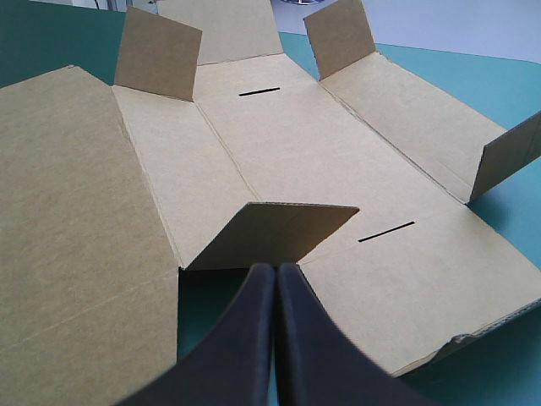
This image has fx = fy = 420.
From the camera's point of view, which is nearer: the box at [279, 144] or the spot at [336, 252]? The spot at [336, 252]
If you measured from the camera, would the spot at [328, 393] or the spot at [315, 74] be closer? The spot at [328, 393]
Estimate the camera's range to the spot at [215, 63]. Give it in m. Approximately 0.600 meters
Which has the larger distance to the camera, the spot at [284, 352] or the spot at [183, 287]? The spot at [183, 287]
